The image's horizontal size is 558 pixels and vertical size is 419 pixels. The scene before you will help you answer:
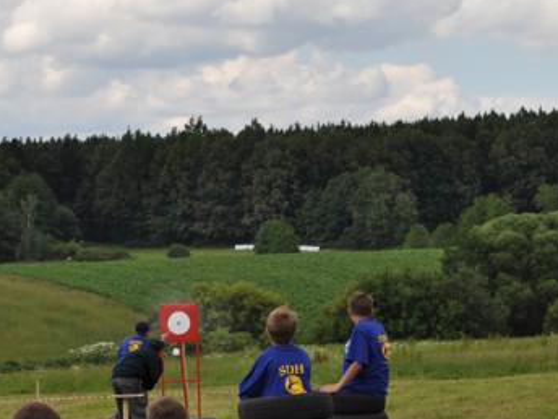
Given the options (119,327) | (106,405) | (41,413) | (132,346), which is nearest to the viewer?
(41,413)

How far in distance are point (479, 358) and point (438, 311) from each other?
3212 centimetres

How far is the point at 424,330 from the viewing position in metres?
70.8

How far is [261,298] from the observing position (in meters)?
76.5

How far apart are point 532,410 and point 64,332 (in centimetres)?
5213

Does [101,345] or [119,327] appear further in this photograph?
[119,327]

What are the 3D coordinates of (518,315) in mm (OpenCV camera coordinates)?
(13397, 5962, 78748)

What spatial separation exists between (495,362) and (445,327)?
109 ft

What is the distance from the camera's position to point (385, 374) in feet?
47.5

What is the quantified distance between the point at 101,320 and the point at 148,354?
193 ft

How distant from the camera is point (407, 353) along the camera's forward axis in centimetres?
4197

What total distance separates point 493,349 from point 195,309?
18.6 metres

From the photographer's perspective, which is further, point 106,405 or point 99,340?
point 99,340

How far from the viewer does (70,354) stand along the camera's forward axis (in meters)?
63.7

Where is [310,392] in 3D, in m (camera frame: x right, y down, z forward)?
(0.28, 1.64, 12.52)

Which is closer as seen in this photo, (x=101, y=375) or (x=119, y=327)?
(x=101, y=375)

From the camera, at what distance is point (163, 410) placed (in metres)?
10.1

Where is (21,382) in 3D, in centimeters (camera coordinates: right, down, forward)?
(-730, 491, 3917)

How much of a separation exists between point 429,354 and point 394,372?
4.94 meters

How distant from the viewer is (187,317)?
1015 inches

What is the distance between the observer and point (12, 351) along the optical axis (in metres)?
66.0

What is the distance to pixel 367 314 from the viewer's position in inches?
552

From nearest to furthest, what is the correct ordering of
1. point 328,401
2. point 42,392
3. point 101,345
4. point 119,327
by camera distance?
point 328,401 < point 42,392 < point 101,345 < point 119,327
